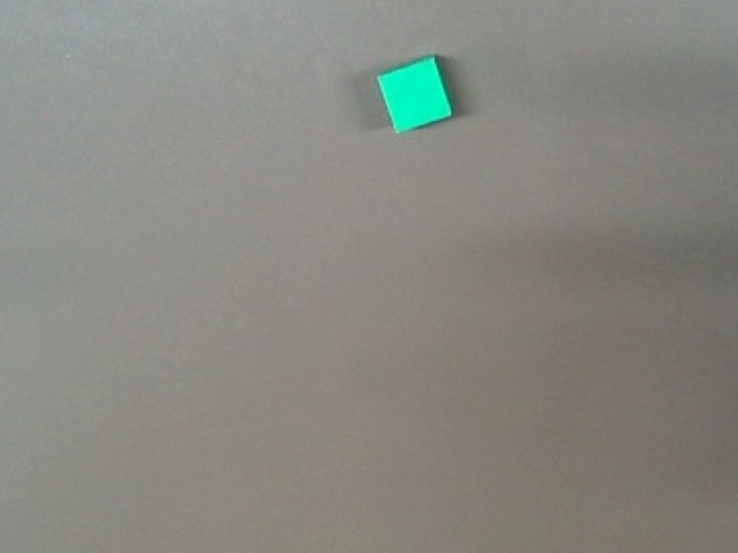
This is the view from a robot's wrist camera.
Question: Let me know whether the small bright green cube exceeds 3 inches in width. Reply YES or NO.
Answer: NO.

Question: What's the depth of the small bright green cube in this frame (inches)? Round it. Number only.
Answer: 18

